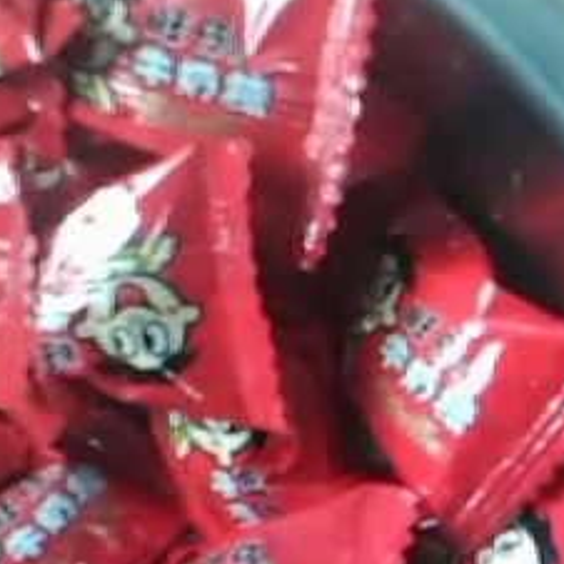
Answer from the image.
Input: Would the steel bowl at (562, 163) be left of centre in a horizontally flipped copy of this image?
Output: yes
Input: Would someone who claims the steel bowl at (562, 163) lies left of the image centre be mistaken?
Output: yes
